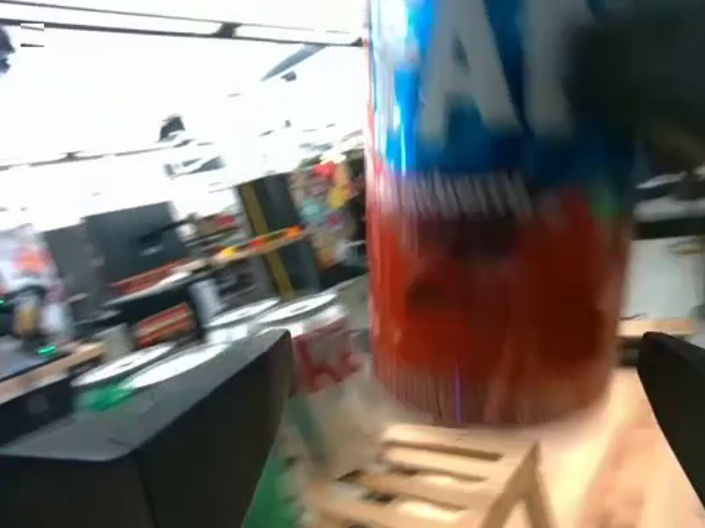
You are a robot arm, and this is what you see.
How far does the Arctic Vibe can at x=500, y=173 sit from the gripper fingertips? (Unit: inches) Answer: It's 1.7 inches.
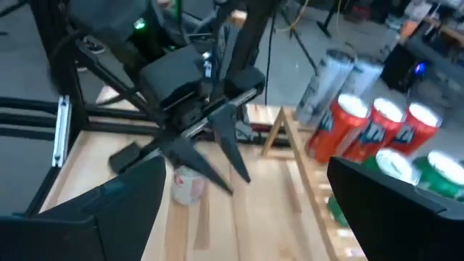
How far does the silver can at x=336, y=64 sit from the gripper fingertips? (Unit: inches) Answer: It's 14.6 inches.
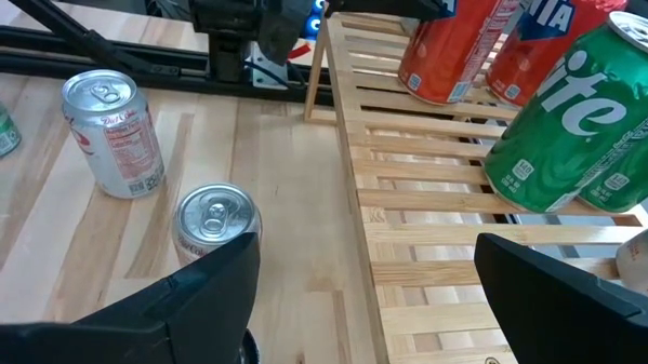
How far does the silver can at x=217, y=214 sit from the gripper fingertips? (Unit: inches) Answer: It's 6.9 inches.
